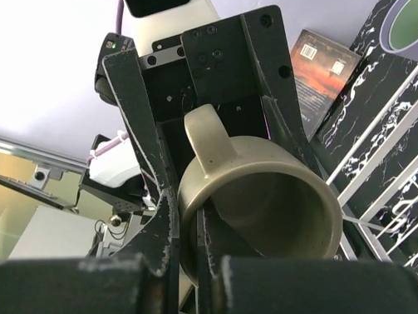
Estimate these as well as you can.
distance from camera to the barcode at (x=308, y=51)? A rough figure will do.
0.71 metres
distance from camera to the surface at (x=88, y=174)? A rough figure will do.
0.50 metres
distance from camera to the surface at (x=199, y=123)? A rough figure will do.
0.13 metres
distance from camera to the surface at (x=60, y=81)? A rough figure will do.
0.75 metres
